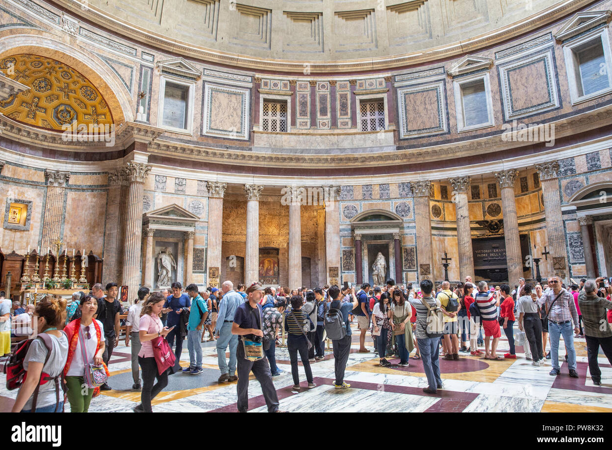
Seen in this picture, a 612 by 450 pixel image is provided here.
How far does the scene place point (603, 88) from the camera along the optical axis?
17.6 meters

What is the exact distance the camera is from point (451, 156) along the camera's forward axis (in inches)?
819

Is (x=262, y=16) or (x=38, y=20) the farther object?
(x=262, y=16)

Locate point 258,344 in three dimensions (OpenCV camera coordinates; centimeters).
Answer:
(-58, 147, 494)

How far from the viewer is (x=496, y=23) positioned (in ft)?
69.2

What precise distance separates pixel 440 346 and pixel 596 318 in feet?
15.4

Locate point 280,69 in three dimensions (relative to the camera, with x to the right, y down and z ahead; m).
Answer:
(-1.47, -9.03, 23.08)

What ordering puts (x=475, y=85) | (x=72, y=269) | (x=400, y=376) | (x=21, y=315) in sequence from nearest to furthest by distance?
(x=400, y=376), (x=21, y=315), (x=72, y=269), (x=475, y=85)

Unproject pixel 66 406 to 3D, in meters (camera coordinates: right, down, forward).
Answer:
(-3.24, 2.45, 5.45)

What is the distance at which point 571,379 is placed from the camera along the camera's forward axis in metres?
6.62

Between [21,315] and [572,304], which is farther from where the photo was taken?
[21,315]

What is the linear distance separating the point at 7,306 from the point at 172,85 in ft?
54.6

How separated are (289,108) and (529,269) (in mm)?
15608

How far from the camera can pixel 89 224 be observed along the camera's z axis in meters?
19.5

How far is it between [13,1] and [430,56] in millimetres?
19600

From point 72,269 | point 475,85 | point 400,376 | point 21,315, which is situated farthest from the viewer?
point 475,85

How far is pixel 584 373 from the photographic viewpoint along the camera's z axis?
23.4ft

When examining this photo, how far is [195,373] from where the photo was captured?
7.65m

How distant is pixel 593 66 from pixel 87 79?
934 inches

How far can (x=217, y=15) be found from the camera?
2259 centimetres

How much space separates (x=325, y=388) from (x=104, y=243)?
54.4 feet

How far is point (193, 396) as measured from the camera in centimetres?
598

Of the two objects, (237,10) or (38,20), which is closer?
(38,20)
